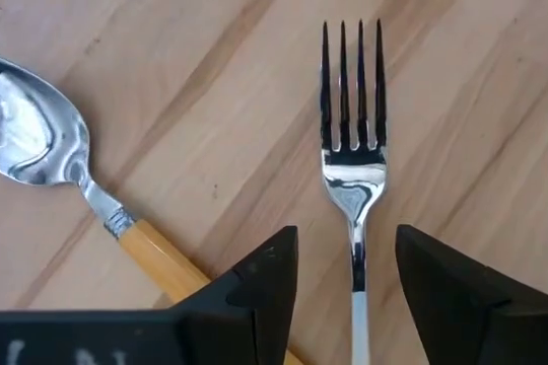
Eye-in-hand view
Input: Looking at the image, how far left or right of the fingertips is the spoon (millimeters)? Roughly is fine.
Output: Left by 122 mm.
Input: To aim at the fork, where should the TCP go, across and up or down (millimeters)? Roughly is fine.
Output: Right by 4 mm and up by 20 mm.
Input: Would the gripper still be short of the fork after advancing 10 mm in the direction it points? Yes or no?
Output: Yes.
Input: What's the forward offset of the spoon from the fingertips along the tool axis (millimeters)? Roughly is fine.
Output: 32 mm.
